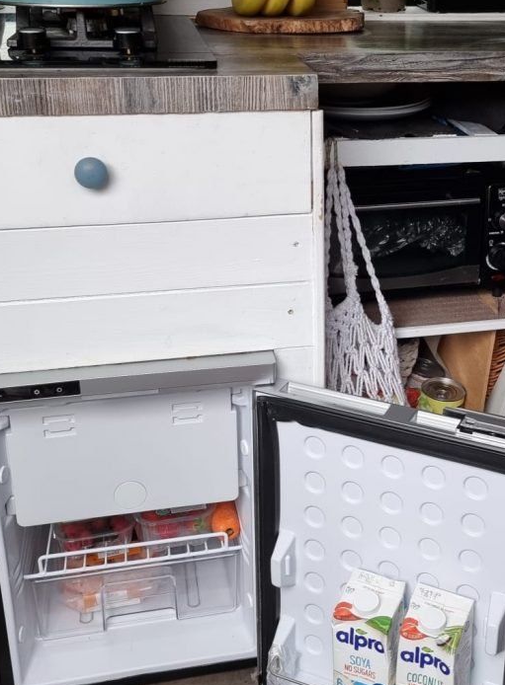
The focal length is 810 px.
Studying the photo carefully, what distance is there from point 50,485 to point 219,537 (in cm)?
33

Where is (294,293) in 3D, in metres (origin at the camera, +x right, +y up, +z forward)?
(0.06, 0.07, 1.12)

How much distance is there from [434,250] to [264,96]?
0.58 metres

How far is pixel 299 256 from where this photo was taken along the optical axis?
1.10 meters

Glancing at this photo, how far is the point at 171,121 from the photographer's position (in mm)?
990

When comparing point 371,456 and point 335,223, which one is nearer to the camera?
point 371,456

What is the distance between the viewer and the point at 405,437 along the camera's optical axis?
106 cm

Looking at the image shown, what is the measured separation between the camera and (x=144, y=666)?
136 centimetres

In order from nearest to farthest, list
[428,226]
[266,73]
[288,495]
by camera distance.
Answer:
[266,73] → [288,495] → [428,226]

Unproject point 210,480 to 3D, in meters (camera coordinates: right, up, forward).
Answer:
(-0.07, -0.21, 1.28)

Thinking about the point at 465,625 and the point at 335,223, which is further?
the point at 335,223

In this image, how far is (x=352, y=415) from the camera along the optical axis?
1.07m

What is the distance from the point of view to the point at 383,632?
1.09m

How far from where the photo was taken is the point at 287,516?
1211mm

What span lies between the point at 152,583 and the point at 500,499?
0.73 metres

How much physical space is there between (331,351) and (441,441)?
334 mm

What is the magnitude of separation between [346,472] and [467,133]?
62 cm

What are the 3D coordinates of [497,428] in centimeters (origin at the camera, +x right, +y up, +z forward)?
(30, -11, 103)

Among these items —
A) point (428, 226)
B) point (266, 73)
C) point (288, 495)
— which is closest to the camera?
point (266, 73)

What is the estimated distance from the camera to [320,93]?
4.79 feet

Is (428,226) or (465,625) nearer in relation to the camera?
(465,625)

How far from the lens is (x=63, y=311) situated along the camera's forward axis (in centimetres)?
106

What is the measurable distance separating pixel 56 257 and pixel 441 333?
0.73 metres
